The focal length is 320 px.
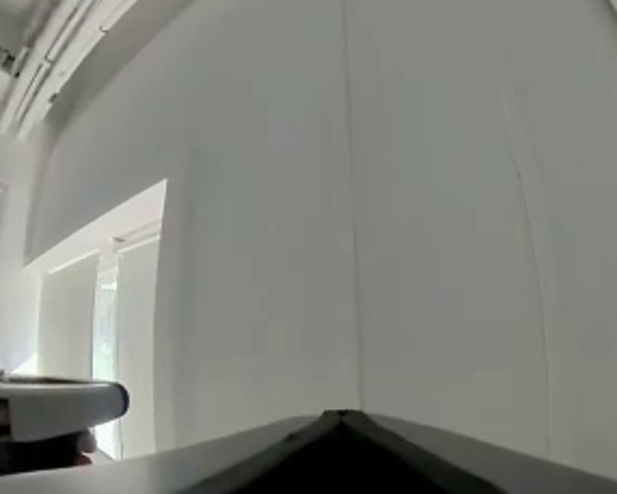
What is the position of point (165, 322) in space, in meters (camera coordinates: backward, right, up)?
(-0.774, -0.359, -0.185)

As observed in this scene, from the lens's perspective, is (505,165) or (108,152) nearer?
(505,165)

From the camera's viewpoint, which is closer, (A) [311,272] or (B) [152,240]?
(A) [311,272]

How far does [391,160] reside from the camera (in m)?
0.53

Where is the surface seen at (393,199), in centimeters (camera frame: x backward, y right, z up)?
(-51.2, 13.7, 7.8)

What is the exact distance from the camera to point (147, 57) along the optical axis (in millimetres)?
1242

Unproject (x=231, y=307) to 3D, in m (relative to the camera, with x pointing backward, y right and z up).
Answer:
(-0.658, -0.158, -0.123)

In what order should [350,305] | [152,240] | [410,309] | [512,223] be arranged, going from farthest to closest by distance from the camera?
[152,240] → [350,305] → [410,309] → [512,223]

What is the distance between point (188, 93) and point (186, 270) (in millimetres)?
567

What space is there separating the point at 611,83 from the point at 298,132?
0.56 metres

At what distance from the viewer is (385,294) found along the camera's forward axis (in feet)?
1.61

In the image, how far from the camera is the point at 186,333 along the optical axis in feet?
2.38

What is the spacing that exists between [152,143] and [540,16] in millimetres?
1081

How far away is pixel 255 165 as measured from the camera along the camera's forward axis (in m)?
0.70

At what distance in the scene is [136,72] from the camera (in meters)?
1.26

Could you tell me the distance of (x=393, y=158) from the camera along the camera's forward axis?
526 mm

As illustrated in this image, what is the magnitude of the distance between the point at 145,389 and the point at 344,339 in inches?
31.75

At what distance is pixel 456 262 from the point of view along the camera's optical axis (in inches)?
17.26

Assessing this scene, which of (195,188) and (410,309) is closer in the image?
(410,309)

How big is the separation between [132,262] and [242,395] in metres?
0.78

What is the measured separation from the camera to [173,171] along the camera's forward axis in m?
0.89

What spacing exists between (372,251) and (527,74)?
0.39 metres

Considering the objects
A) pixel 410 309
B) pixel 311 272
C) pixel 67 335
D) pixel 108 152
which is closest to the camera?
pixel 410 309
